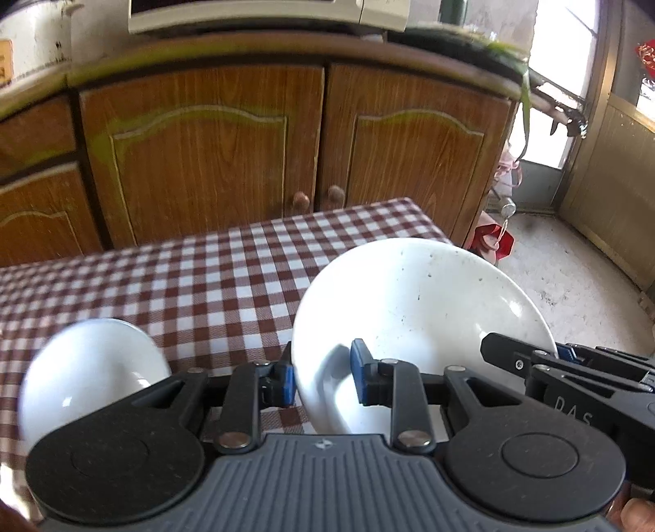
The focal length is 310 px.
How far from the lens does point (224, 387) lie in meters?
0.091

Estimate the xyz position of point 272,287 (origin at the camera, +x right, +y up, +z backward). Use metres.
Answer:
(-0.055, -0.010, -0.309)

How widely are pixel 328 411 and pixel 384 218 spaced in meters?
0.349

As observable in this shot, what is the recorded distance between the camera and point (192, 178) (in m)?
0.416

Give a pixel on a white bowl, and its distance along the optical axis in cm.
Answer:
[90,368], 17.6 cm

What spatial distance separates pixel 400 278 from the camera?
181 millimetres

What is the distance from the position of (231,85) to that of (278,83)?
65 mm

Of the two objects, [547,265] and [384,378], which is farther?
[547,265]

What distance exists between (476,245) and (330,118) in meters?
0.718

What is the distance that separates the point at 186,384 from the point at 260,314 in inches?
7.98

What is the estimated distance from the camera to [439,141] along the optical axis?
0.474m

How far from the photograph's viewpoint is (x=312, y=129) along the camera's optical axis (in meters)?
0.414

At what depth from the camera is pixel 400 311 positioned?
0.605 feet

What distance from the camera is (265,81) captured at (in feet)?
1.145

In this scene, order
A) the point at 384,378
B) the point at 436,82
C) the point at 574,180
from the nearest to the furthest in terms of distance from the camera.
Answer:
1. the point at 384,378
2. the point at 436,82
3. the point at 574,180

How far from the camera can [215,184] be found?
0.434m

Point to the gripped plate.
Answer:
[417,303]

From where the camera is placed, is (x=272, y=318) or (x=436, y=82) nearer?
(x=272, y=318)

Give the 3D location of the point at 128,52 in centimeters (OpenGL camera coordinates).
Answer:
(-26.6, 30.3, -25.7)
